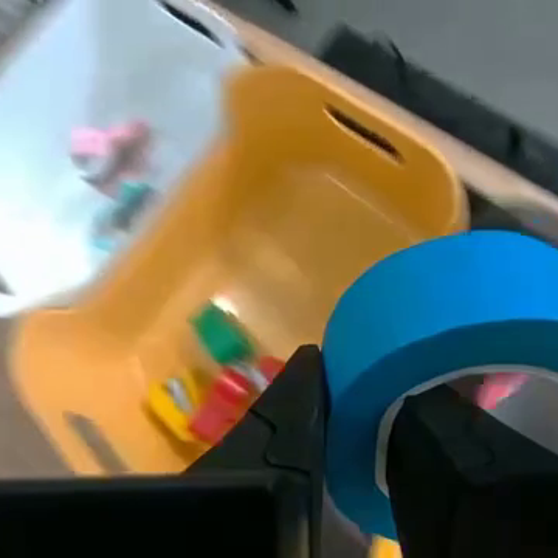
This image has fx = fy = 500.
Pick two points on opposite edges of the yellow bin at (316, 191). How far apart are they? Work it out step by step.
Actual size ≈ 20.8 cm
Edges: (36, 419), (385, 121)
Apparent size = √((385 - 36)² + (419 - 121)²) = 459 px
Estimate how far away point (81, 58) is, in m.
0.332
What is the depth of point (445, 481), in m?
0.062
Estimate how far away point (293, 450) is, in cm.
6.3
